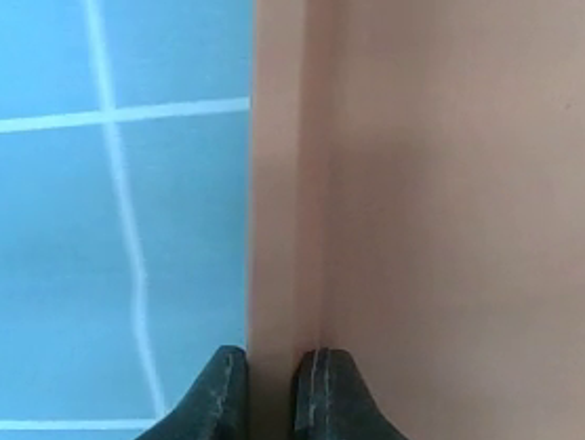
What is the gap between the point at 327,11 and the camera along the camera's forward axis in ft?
0.423

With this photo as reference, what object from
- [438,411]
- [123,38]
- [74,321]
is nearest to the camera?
[438,411]

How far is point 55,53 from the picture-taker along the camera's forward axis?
0.650 ft

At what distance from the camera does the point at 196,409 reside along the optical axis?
10.8 centimetres

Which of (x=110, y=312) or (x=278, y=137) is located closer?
(x=278, y=137)

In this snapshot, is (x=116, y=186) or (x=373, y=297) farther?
(x=116, y=186)

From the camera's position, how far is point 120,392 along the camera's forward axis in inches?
8.59

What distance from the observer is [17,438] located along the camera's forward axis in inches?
9.05

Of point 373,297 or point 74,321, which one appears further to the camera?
point 74,321

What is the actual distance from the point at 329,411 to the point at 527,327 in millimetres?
52

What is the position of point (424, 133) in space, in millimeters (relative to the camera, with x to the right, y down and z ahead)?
(22, -14, 136)

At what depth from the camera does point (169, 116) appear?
0.196 meters

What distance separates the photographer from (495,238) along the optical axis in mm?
139

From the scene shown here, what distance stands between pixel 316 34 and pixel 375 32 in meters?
0.011

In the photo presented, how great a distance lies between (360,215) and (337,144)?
0.51 inches

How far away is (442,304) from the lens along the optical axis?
5.67 inches

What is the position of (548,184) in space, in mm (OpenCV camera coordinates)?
(42, -6, 135)

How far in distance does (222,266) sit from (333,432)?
108 millimetres

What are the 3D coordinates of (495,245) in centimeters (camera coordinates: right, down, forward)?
(3.5, 0.4, 14.0)

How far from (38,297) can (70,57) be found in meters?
0.062

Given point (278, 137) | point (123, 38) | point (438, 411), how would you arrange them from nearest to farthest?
point (278, 137) → point (438, 411) → point (123, 38)

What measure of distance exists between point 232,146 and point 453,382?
3.07 inches

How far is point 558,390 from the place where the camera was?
14.6cm
